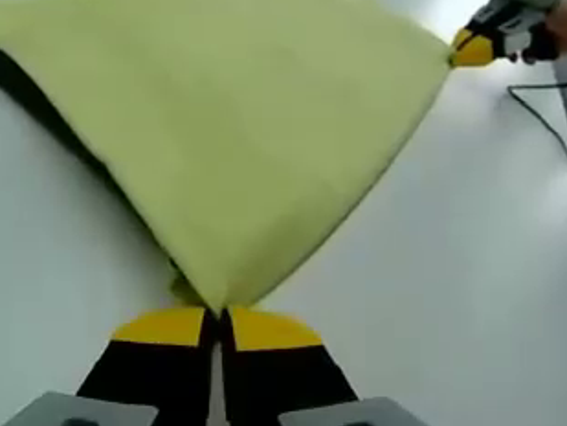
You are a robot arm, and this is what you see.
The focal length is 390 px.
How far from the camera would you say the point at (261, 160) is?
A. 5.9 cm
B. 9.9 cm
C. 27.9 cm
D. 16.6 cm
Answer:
D
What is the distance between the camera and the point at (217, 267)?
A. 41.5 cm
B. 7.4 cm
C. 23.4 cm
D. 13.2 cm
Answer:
D
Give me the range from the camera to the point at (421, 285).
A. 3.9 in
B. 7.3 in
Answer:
B
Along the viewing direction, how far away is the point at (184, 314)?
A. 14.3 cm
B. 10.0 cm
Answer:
B
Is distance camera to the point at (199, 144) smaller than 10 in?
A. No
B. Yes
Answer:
B
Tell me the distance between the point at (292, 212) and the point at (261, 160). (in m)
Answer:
0.026 m
